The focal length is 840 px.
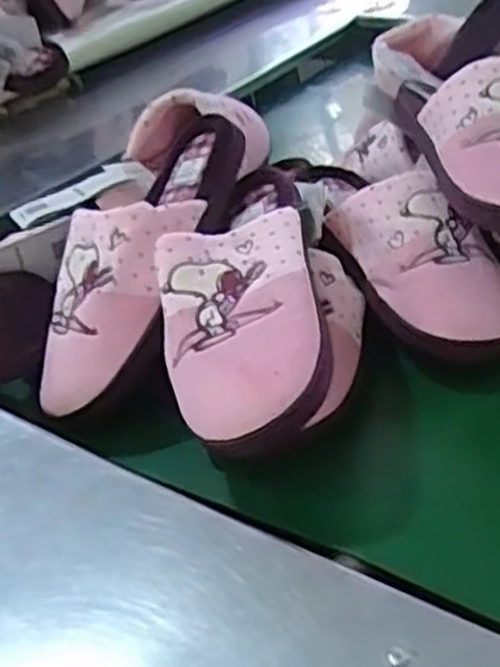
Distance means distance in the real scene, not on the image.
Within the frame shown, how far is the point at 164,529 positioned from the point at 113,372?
0.482ft

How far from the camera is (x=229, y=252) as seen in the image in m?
0.524

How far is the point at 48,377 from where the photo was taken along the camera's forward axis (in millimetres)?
601

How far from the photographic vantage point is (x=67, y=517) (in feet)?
1.587

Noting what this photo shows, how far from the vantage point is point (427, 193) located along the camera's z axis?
569mm

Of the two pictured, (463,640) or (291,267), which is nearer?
(463,640)

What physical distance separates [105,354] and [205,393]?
12.3 cm

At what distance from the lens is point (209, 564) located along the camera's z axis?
16.85 inches

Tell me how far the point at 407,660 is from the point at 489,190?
0.277 m

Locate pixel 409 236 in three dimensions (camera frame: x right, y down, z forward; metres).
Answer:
(0.108, -0.065, 0.562)

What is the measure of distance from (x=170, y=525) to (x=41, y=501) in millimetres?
90

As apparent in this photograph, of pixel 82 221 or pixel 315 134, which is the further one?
pixel 315 134

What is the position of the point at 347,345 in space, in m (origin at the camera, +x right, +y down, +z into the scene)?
(0.066, 0.008, 0.559)

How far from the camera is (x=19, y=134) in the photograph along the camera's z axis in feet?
3.541

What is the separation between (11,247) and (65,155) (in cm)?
47.1

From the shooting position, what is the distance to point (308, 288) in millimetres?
481

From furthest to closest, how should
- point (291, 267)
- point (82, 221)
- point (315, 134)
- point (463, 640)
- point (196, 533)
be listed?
point (315, 134)
point (82, 221)
point (291, 267)
point (196, 533)
point (463, 640)

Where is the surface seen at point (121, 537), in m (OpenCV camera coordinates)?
(-0.070, 0.111, 0.457)

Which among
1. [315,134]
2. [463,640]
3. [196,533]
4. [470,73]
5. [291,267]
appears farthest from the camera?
[315,134]

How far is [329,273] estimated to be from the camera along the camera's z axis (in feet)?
1.867

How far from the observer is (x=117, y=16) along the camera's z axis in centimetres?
123.1

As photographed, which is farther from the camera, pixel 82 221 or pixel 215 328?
pixel 82 221

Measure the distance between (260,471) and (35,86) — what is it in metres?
0.692
